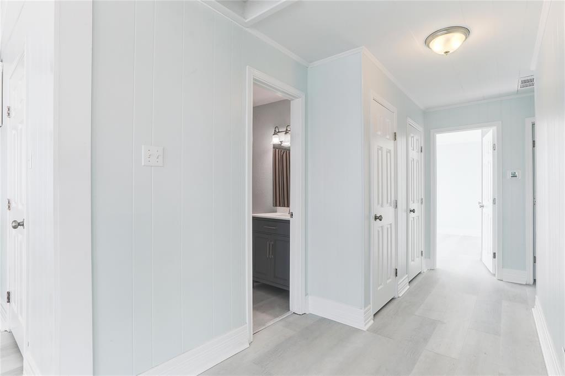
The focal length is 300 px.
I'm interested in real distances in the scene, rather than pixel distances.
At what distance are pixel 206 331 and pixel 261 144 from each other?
108 inches

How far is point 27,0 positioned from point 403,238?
382 cm

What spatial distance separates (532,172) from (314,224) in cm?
299

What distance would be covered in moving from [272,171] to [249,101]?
1893 millimetres

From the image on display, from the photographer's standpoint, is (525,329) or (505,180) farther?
(505,180)

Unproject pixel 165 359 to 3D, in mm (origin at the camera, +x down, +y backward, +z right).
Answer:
(983, -1703, -670)

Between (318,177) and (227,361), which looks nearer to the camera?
(227,361)

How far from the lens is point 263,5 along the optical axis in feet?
6.68

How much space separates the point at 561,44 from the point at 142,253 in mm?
2502

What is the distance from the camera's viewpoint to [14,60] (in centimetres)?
205

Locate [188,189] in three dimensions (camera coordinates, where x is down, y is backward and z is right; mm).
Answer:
(12, -1826, -577)

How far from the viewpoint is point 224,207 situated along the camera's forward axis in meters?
2.06

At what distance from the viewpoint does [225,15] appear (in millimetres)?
2062

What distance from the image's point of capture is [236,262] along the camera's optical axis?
7.02 ft

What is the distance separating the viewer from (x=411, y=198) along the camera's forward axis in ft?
12.8

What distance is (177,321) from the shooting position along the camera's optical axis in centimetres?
176

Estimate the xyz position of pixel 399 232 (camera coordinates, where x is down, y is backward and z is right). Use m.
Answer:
(0.52, -3.43, 1.35)

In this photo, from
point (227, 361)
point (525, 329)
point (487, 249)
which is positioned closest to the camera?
point (227, 361)

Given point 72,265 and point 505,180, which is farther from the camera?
point 505,180

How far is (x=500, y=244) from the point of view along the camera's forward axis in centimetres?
394

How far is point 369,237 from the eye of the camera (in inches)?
106

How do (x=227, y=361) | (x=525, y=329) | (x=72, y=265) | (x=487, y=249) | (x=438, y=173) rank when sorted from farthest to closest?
(x=438, y=173)
(x=487, y=249)
(x=525, y=329)
(x=227, y=361)
(x=72, y=265)

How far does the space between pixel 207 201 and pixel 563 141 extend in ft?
6.63
